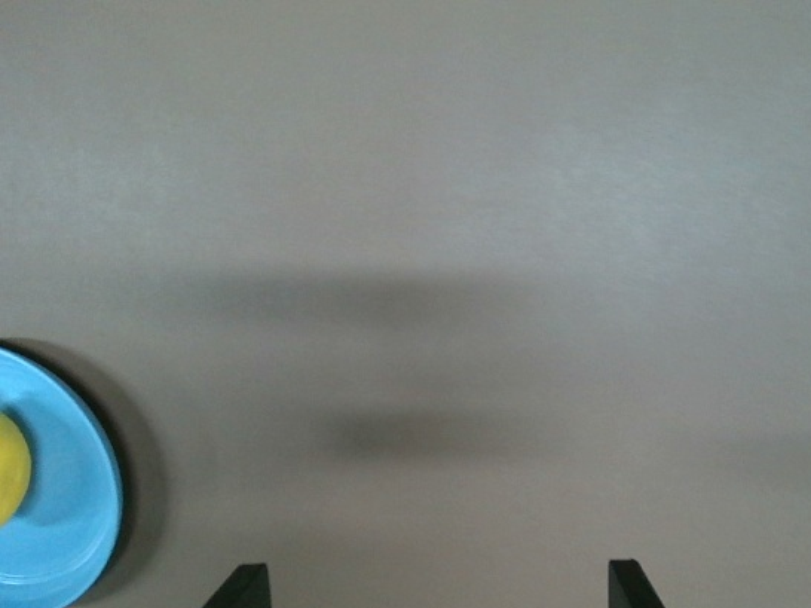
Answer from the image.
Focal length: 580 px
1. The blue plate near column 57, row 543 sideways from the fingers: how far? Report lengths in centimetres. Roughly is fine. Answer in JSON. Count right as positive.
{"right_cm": -28}
